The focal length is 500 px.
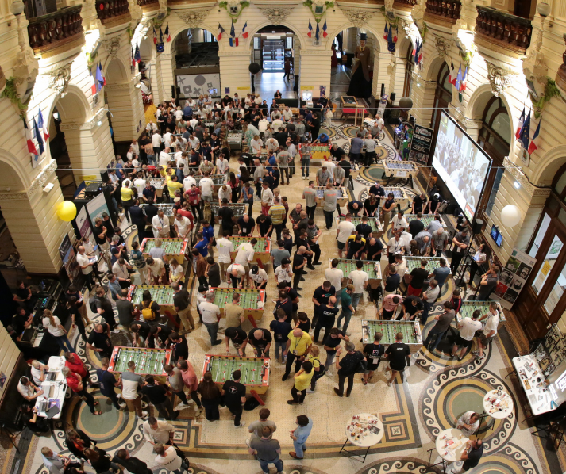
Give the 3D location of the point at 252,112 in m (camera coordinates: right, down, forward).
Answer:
(-1.20, -4.97, 19.81)

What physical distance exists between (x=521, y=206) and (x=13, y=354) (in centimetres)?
1100

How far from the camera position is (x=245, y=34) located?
69.4 feet

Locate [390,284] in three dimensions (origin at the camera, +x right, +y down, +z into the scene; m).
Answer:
(2.24, 0.97, 10.54)

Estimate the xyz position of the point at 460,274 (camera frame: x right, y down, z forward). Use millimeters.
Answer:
(4260, 895, 12170)

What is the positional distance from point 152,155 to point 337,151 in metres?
6.15

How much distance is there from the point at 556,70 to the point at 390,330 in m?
5.93

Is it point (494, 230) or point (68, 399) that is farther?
point (494, 230)

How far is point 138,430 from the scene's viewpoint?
9228 mm

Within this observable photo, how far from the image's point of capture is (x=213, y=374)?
9.13 metres

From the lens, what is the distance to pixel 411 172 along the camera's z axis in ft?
52.5

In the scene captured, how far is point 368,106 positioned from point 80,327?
55.9 feet

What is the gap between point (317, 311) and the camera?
10038 millimetres

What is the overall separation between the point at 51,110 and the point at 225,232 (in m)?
5.13

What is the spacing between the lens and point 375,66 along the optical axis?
2266 cm

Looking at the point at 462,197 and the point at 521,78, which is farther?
the point at 462,197

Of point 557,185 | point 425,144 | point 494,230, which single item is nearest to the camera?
point 557,185

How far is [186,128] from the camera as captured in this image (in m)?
18.0

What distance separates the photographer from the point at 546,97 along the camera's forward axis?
10.0m

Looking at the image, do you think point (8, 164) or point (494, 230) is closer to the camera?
point (8, 164)

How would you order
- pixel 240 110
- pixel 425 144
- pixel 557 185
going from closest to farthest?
1. pixel 557 185
2. pixel 425 144
3. pixel 240 110

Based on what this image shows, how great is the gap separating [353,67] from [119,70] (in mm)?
14649

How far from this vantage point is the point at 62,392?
29.9 feet
